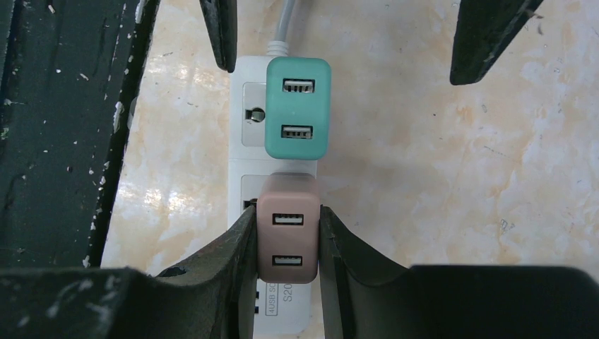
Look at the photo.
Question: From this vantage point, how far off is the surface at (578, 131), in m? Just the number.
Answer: 0.218

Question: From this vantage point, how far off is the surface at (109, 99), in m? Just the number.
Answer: 0.181

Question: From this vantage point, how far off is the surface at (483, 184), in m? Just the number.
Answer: 0.216

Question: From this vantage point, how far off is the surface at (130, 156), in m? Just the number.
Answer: 0.188

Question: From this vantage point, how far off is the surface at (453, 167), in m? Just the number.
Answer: 0.212

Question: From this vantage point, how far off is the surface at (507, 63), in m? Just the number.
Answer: 0.206

